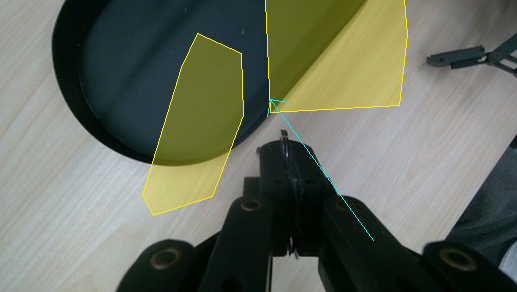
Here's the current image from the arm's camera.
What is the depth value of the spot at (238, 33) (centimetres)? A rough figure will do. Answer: 22
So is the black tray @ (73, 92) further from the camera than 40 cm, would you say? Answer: No
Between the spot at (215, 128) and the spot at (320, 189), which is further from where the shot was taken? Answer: spot at (215, 128)
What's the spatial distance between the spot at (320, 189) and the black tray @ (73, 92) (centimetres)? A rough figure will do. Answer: 19
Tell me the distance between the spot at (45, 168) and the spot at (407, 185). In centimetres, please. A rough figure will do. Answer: 31
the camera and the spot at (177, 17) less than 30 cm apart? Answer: Yes
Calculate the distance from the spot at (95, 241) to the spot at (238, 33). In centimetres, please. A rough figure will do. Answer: 21
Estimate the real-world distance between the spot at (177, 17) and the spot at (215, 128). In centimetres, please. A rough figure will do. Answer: 9
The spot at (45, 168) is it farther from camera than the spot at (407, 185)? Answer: No
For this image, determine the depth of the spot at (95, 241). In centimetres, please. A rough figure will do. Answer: 21
